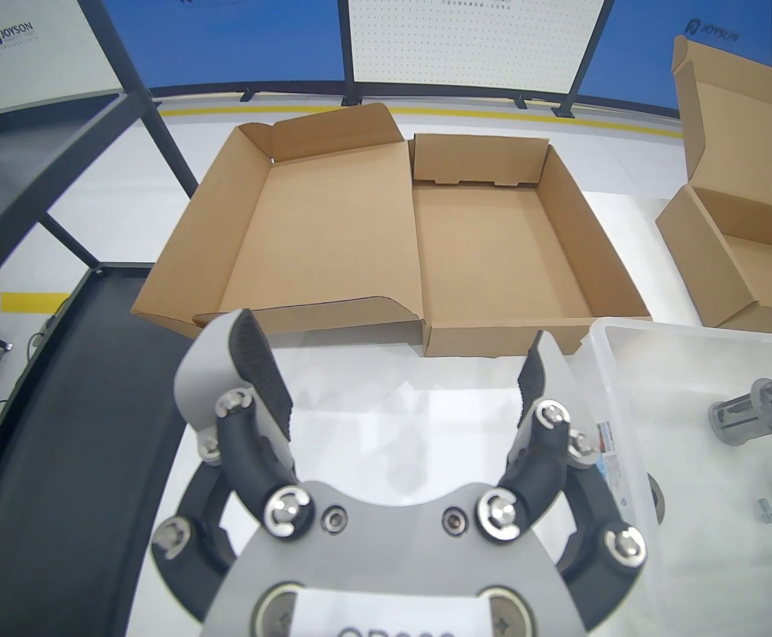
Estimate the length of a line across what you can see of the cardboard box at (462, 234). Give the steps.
Actual size ≈ 46.0 cm
Edges: (185, 211), (612, 247)
Apparent size = √((612 − 185)² + (247 − 211)²) = 429 px
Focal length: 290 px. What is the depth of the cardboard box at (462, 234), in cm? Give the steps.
Distance from the camera = focal length × actual size ÷ apparent size = 290 × 46.0 ÷ 429 = 31.1 cm
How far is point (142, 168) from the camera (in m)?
1.259
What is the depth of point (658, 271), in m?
0.370
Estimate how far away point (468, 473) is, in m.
0.247
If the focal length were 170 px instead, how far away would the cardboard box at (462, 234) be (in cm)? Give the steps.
Distance from the camera = focal length × actual size ÷ apparent size = 170 × 46.0 ÷ 429 = 18.2 cm
